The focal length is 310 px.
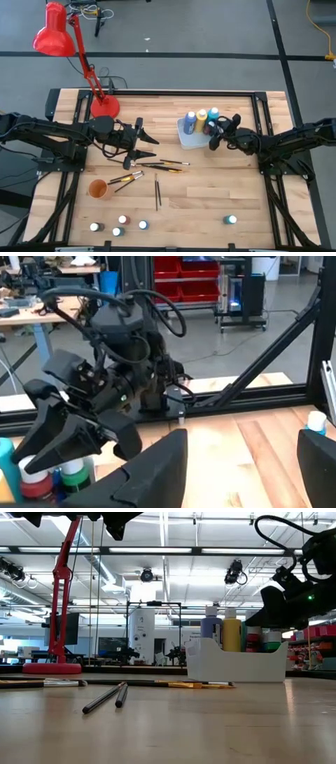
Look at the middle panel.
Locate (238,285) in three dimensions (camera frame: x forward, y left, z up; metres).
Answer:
(4.038, -0.938, 1.279)

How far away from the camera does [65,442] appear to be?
14.53 inches

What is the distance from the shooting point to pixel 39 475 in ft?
1.263

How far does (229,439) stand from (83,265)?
362.4 centimetres

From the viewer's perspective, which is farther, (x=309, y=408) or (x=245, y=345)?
(x=245, y=345)

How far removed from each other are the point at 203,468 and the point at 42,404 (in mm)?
267

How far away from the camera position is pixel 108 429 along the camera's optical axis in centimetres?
35.8

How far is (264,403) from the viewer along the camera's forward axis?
66.3 cm

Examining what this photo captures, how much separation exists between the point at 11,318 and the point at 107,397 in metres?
1.696

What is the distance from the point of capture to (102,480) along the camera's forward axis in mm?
72

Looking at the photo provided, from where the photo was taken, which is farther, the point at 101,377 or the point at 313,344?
the point at 313,344

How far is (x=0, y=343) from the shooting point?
146.92 inches

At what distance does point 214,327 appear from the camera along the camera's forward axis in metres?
4.194

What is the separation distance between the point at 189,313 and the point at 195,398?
4379 mm

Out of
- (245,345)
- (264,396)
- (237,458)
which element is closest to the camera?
(237,458)

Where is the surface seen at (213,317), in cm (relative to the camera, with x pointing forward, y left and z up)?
(463.8, -69.7, 97.7)

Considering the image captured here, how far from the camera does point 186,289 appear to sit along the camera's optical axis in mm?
4421

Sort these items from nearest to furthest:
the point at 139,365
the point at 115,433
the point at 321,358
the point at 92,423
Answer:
the point at 115,433 → the point at 92,423 → the point at 139,365 → the point at 321,358

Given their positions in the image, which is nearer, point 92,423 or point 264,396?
point 92,423

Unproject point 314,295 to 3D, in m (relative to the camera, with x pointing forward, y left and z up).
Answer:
(0.580, -0.291, 0.173)

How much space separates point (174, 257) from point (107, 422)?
4.168 meters

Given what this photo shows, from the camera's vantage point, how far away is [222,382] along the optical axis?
0.802 meters

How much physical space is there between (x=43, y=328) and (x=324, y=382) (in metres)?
1.931
